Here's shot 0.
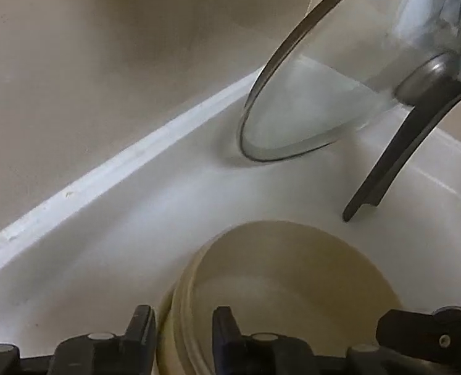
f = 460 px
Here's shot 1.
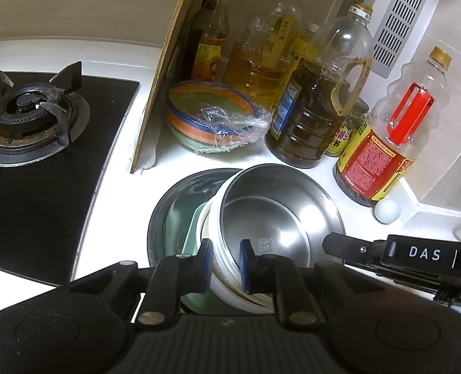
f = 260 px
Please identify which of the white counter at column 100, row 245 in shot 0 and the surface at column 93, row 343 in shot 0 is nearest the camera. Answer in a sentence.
Measured from the camera, the closer of the white counter at column 100, row 245 in shot 0 and the surface at column 93, row 343 in shot 0 is the surface at column 93, row 343 in shot 0.

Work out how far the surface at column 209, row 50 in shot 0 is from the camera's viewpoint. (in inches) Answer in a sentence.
The distance between the lens and the surface at column 209, row 50 in shot 0 is 13.1 inches.

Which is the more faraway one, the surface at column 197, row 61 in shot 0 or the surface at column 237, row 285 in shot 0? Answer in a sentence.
In terms of distance to the camera, between the surface at column 197, row 61 in shot 0 and the surface at column 237, row 285 in shot 0 the larger belongs to the surface at column 197, row 61 in shot 0.

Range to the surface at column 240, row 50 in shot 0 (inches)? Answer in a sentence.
From where the picture was taken, the surface at column 240, row 50 in shot 0 is about 15.5 inches away.

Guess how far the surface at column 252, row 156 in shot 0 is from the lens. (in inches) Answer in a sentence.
From the lens, the surface at column 252, row 156 in shot 0 is about 15.6 inches away.

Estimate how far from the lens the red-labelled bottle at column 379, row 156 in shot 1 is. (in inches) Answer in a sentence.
The estimated depth of the red-labelled bottle at column 379, row 156 in shot 1 from the camera is 13.6 inches.

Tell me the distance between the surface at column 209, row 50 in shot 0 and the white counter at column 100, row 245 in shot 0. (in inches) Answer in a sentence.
The Euclidean distance from the surface at column 209, row 50 in shot 0 to the white counter at column 100, row 245 in shot 0 measures 6.3 inches.

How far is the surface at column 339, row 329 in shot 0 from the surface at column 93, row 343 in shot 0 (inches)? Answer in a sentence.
The surface at column 339, row 329 in shot 0 and the surface at column 93, row 343 in shot 0 sit about 6.1 inches from each other.

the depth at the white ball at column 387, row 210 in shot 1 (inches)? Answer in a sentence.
The white ball at column 387, row 210 in shot 1 appears at a camera distance of 14.8 inches.

